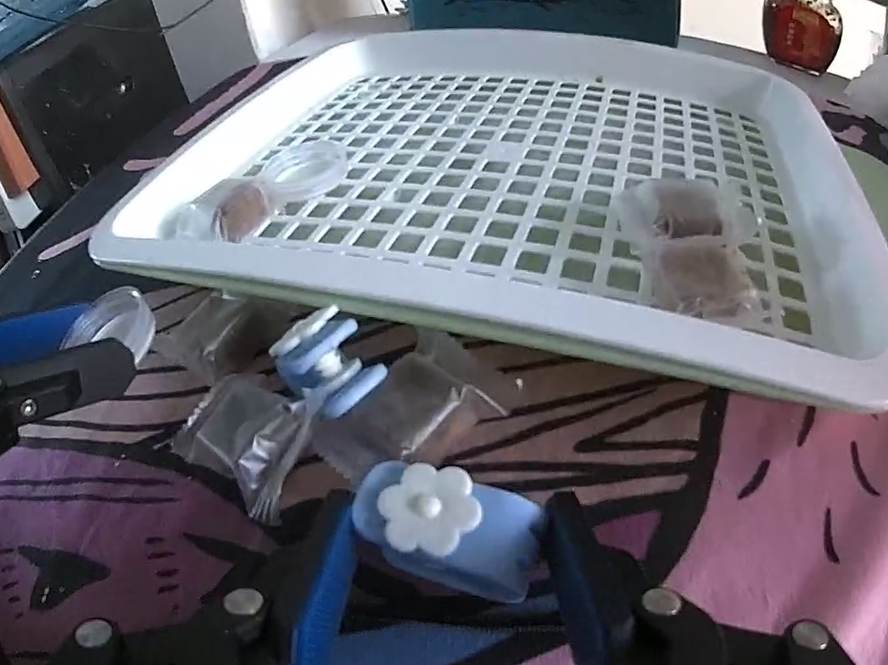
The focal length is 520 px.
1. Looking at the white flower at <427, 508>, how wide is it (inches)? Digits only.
0.9
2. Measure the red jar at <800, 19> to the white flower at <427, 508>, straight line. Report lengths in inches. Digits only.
20.1
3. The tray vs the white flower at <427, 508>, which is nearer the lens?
white flower
